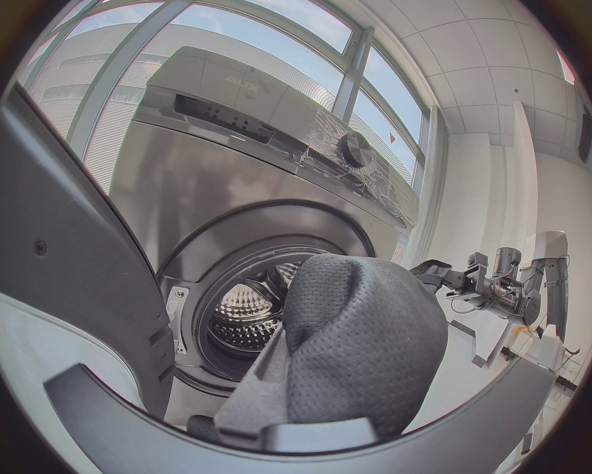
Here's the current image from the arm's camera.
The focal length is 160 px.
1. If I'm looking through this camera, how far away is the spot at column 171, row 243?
15.7 centimetres.
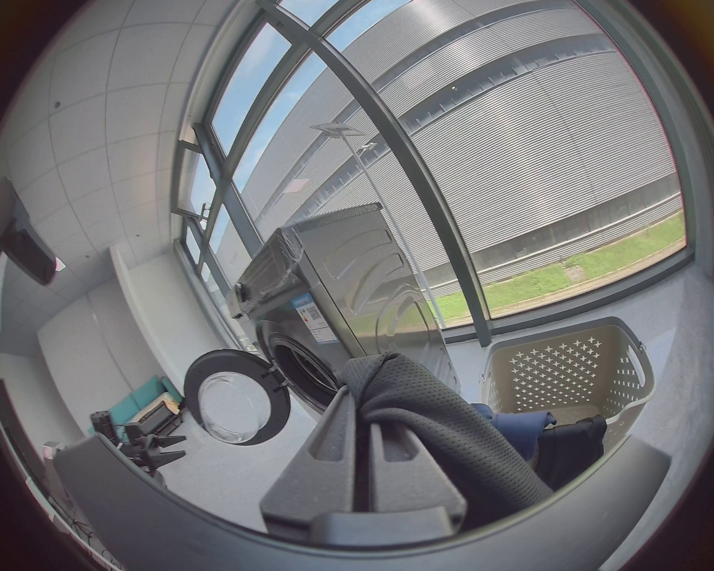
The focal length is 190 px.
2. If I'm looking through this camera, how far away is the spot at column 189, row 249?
316.8 centimetres.
